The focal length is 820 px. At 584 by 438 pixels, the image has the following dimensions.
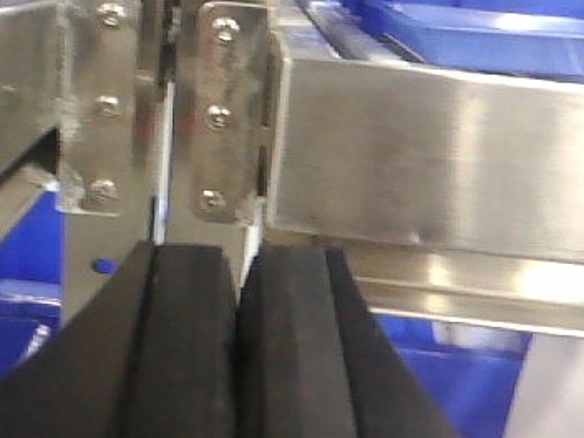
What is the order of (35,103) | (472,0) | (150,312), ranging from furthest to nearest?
(472,0) → (35,103) → (150,312)

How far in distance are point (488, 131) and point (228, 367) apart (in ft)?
0.78

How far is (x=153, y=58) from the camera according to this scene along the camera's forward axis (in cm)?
42.0

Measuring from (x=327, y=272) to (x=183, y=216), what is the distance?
1.120 feet

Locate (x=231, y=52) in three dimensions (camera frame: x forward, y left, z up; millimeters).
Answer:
(419, 31, 86)

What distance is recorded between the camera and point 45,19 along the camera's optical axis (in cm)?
38.1

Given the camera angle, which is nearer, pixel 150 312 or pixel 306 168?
pixel 150 312

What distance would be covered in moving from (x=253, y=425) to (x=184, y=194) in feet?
1.22

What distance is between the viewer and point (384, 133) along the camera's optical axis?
12.17 inches

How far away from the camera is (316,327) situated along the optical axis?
0.10 metres

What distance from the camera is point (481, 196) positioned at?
12.49 inches

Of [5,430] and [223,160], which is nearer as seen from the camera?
[5,430]

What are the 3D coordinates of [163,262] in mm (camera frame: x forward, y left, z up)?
(108, 17, -6)

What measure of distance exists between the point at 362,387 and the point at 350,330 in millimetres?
12

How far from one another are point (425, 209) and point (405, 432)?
244 mm

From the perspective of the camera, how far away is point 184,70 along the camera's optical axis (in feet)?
1.39

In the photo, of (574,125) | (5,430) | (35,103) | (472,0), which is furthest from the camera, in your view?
(472,0)

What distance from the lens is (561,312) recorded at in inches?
13.30

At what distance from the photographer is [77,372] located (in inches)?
3.19

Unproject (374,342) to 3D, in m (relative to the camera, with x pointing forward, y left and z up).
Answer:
(0.097, -0.009, -0.014)

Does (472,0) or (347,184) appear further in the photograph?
(472,0)

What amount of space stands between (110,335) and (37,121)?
323 millimetres

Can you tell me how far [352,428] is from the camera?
0.08 meters
